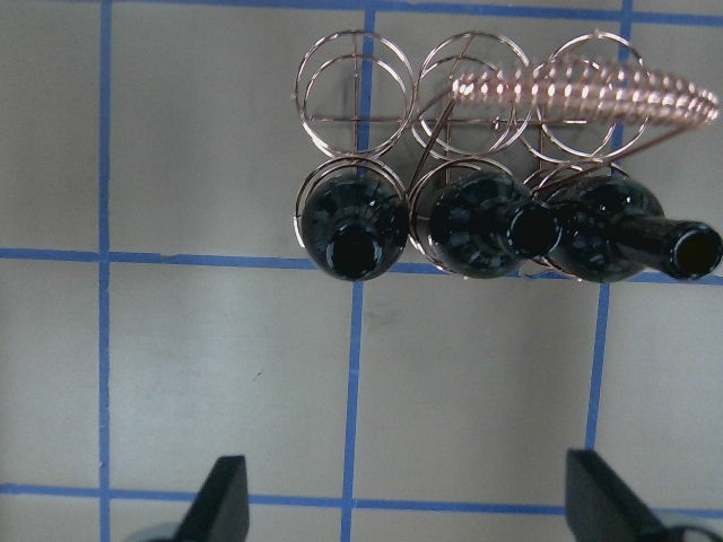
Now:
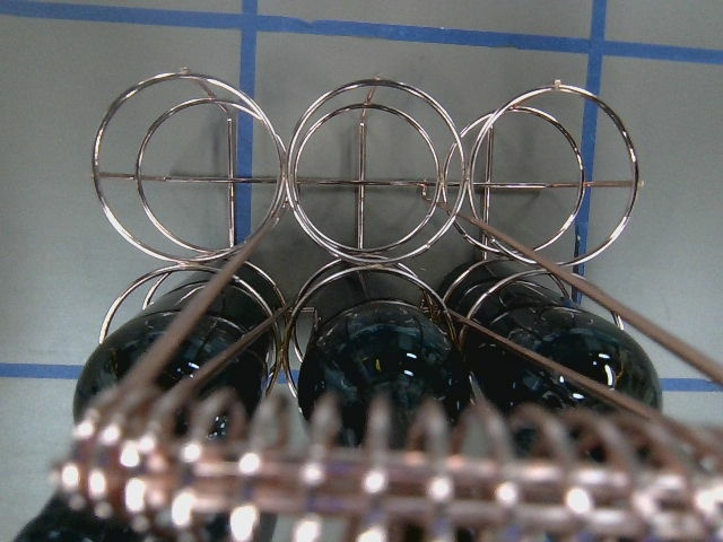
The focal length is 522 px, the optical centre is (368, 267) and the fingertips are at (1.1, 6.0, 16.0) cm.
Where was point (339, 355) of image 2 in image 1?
[455, 200]
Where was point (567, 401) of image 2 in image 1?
[604, 222]
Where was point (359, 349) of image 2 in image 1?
[469, 194]
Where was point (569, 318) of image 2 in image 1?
[606, 177]
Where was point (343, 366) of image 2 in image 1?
[461, 203]
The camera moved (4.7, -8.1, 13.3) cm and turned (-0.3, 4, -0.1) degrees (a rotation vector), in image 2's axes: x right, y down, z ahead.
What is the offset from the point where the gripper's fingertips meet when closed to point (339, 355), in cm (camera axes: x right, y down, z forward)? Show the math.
In image 1: (455, 200)
Lens distortion: small
With the camera's turn undone = (455, 200) rotated by (0.3, -4, 0.1) degrees = (418, 198)
Shift in y = 198 - 355 = -157 px
Pixels from centre = 198 - 267 = -69 px
Depth = (focal length * move down - pixels from centre * move ahead) / shift = (522 * (-8.1) - (-69) * 13.3) / (-157) = (-4228.2 - (-917.7)) / (-157) = -3310.5 / (-157) = 21.1 cm
Right of the camera = (x - centre x) * depth / focal length = (339 - 368) * 21.1 / 522 = -1.2 cm
Down from the camera = (y - centre y) * depth / focal length = (355 - 267) * 21.1 / 522 = 3.6 cm
Offset = (right, down, depth) - fingertips = (-1.2, 3.6, 21.1) - (1.1, 6.0, 16.0) = (-2.3, -2.4, 5.1) cm
Between the fingers? no
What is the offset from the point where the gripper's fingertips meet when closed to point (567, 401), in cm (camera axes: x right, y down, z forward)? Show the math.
In image 1: (604, 222)
Lens distortion: small
With the camera's turn undone = (604, 222) rotated by (0.3, -4, 0.1) degrees = (562, 221)
Shift in y = 221 - 401 = -180 px
Pixels from centre = 221 - 267 = -46 px
Depth = (focal length * move down - pixels from centre * move ahead) / shift = (522 * (-8.1) - (-46) * 13.3) / (-180) = (-4228.2 - (-611.8)) / (-180) = -3616.4 / (-180) = 20.1 cm
Right of the camera = (x - centre x) * depth / focal length = (567 - 368) * 20.1 / 522 = 7.7 cm
Down from the camera = (y - centre y) * depth / focal length = (401 - 267) * 20.1 / 522 = 5.2 cm
Offset = (right, down, depth) - fingertips = (7.7, 5.2, 20.1) - (1.1, 6.0, 16.0) = (6.6, -0.8, 4.1) cm
Between the fingers? no
